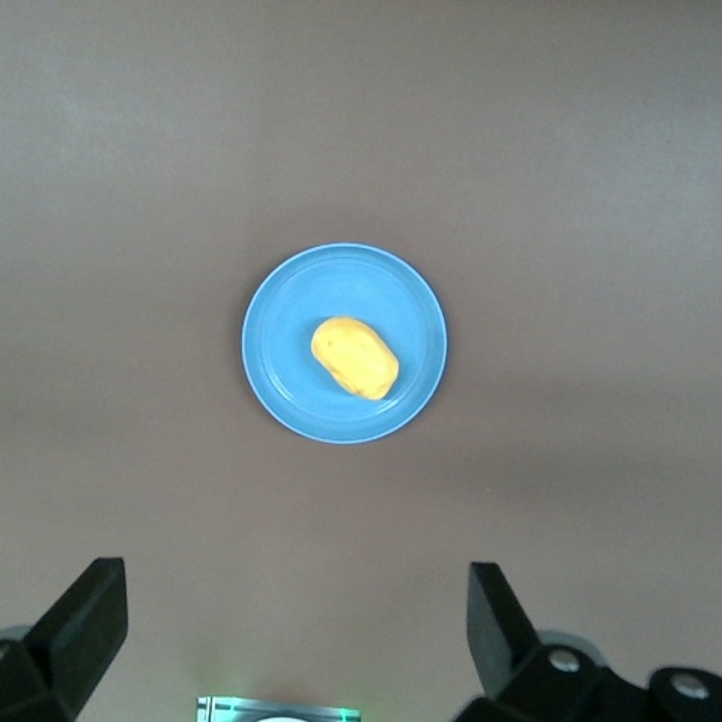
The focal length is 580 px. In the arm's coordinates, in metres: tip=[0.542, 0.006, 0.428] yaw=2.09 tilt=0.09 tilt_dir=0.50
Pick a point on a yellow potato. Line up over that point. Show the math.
Yellow potato: pixel (348, 346)
Spot straight below the gripper: (325, 341)
Error right in the picture: about 0.021 m
Error up in the picture: about -0.004 m
Picture right, in the arm's axes = (cos(yaw), sin(yaw)) = (cos(2.09), sin(2.09)) = (-0.496, 0.868)
Picture up, in the arm's axes = (-sin(yaw), cos(yaw)) = (-0.868, -0.496)
Move = error right * picture right + error up * picture up = 0.021 * (-0.496, 0.868) + (-0.004) * (-0.868, -0.496) = (-0.007, 0.020) m
Goal = tip + move = (0.542, 0.006) + (-0.007, 0.020) = (0.535, 0.026) m
Distance to move = sqrt((-0.007)^2 + 0.020^2) = 0.021 m
Lined up before the move (within 0.02 m)? 0.021 >= 0.02, so no
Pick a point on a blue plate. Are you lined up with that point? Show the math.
Blue plate: pixel (339, 279)
Spot straight below the gripper: (325, 341)
Error right in the picture: about 0.013 m
Error up in the picture: about 0.056 m
Picture right, in the arm's axes = (cos(yaw), sin(yaw)) = (cos(2.09), sin(2.09)) = (-0.496, 0.868)
Picture up, in the arm's axes = (-sin(yaw), cos(yaw)) = (-0.868, -0.496)
Move = error right * picture right + error up * picture up = 0.013 * (-0.496, 0.868) + 0.056 * (-0.868, -0.496) = (-0.055, -0.016) m
Goal = tip + move = (0.542, 0.006) + (-0.055, -0.016) = (0.487, -0.010) m
Distance to move = sqrt((-0.055)^2 + (-0.016)^2) = 0.057 m
Lined up (within 0.02 m)? 0.057 >= 0.02, so no
